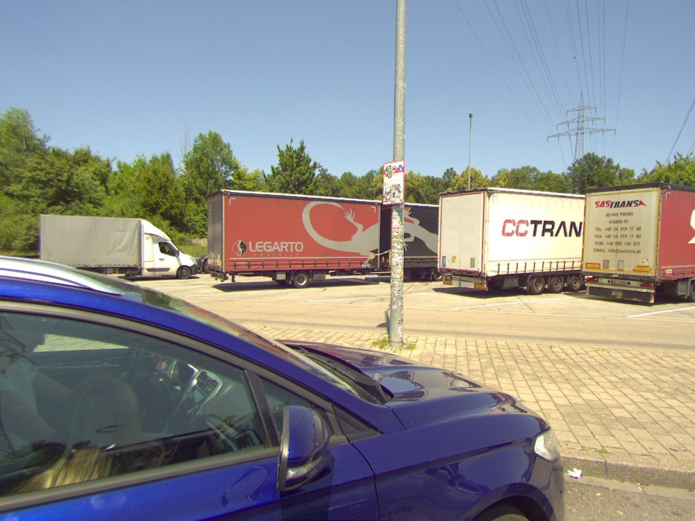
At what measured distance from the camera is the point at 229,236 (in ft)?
57.0

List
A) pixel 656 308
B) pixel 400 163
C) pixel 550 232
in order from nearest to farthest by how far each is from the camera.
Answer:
pixel 400 163 < pixel 656 308 < pixel 550 232

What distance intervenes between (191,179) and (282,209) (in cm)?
2691

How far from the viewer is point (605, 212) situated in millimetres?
15694

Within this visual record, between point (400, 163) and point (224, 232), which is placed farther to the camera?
point (224, 232)

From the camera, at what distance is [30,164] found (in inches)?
1662

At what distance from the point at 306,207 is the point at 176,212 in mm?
22023

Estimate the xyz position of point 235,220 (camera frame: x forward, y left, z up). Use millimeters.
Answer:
(17490, 4603, 1585)

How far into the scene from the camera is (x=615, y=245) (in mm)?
15417

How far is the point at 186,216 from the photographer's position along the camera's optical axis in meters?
40.3

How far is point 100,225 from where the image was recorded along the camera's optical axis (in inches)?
832

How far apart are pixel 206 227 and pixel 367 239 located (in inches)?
298

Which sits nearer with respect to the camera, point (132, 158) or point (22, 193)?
point (22, 193)

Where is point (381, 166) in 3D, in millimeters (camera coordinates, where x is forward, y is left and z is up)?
(6656, -525, 1403)

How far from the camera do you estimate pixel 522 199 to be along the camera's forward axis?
16.9 metres

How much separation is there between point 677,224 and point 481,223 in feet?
21.9

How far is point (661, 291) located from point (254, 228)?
1737 cm

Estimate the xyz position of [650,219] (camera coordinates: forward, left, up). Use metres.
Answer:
(14.18, -9.94, 1.29)

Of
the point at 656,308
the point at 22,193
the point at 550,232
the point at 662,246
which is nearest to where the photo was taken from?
the point at 656,308

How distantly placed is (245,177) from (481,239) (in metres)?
32.8

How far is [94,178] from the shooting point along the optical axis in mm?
39599

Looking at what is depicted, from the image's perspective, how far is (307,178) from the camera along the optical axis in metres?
44.8

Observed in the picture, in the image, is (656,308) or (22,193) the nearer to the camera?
(656,308)
